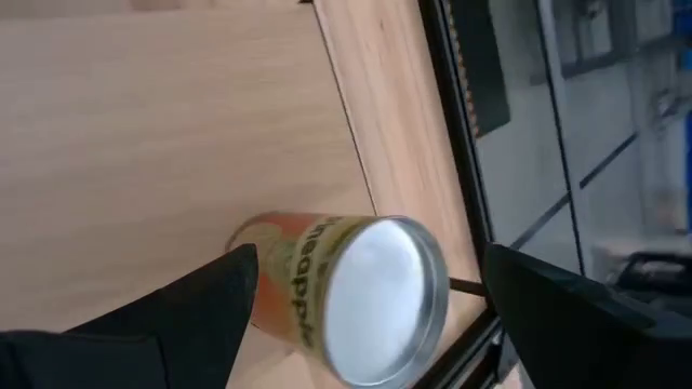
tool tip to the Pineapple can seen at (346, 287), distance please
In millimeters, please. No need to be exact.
20 millimeters.

